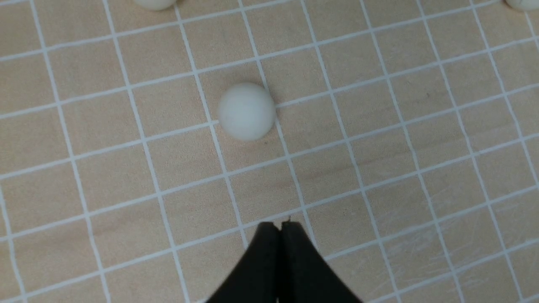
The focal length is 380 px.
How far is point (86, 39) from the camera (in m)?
0.272
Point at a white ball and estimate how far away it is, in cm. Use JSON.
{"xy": [247, 114], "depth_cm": 24.7}
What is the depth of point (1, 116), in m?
0.256
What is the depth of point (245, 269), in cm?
8.7
